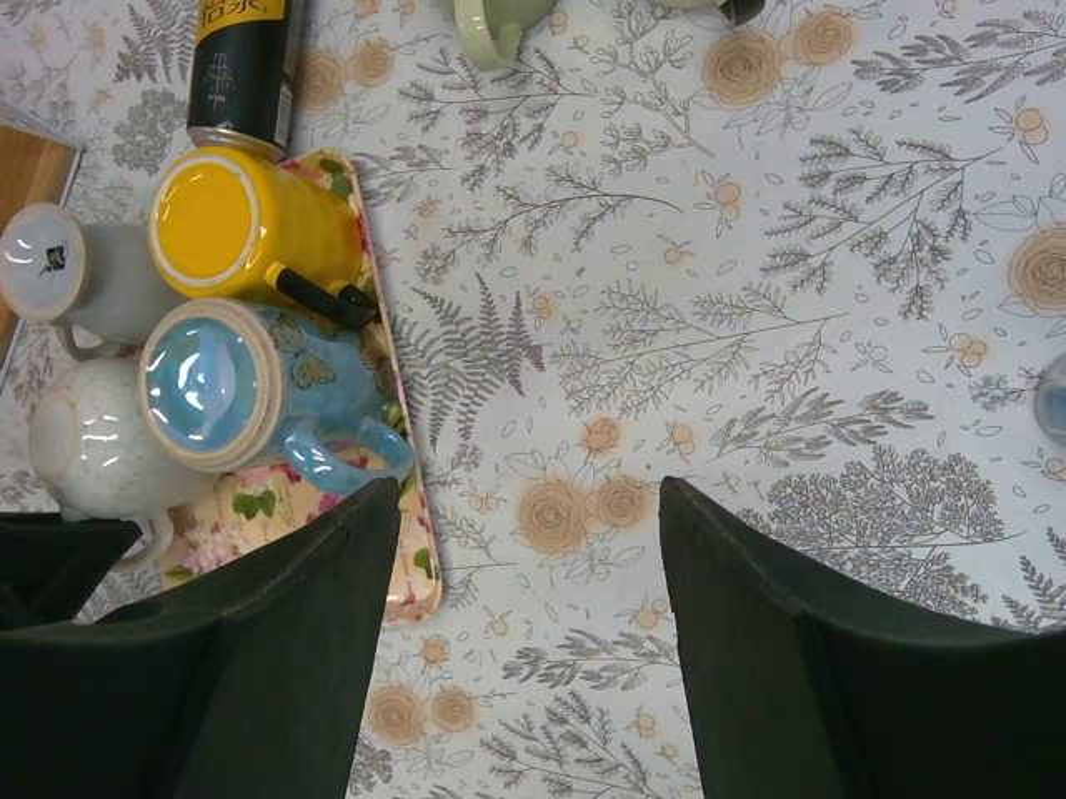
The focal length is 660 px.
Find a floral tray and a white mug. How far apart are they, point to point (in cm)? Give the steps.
Floral tray: pixel (257, 506), depth: about 43.9 cm
White mug: pixel (97, 458), depth: about 36.2 cm
Gap in the image plane: about 6.9 cm
Depth gap = 43.9 - 36.2 = 7.7 cm
Distance = sqrt(gap in the image plane^2 + depth gap^2) = sqrt(6.9^2 + 7.7^2) = 10.3 cm
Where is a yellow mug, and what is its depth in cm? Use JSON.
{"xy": [242, 228], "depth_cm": 33.3}
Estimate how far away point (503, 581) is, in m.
0.39
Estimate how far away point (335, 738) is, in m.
0.10
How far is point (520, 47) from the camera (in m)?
0.38
